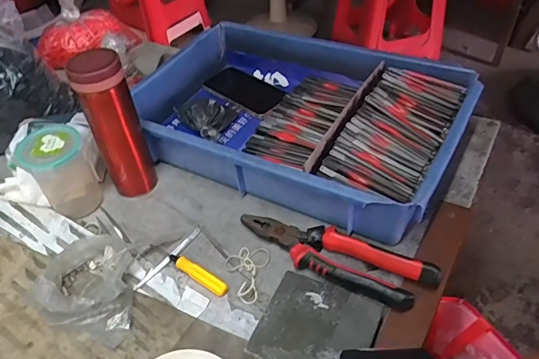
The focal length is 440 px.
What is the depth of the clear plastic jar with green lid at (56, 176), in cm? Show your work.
Edge pixels: (26, 135), (98, 208)
Actual size parallel to the image plane ≈ 13.0 cm
Size in pixels = √((98 - 26)² + (208 - 135)²) = 103 px
Distance from the camera = focal length × actual size / size in pixels = 440 × 13.0 / 103 = 55.5 cm
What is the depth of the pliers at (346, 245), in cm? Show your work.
Edge pixels: (240, 217), (436, 288)
Actual size parallel to the image plane ≈ 23.3 cm
Size in pixels = √((436 - 240)² + (288 - 217)²) = 208 px
Distance from the camera = focal length × actual size / size in pixels = 440 × 23.3 / 208 = 49.3 cm
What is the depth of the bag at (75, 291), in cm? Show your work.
Edge pixels: (105, 234), (105, 345)
Actual size parallel to the image plane ≈ 12.4 cm
Size in pixels = 345 - 234 = 111 px
Distance from the camera = focal length × actual size / size in pixels = 440 × 12.4 / 111 = 49.2 cm
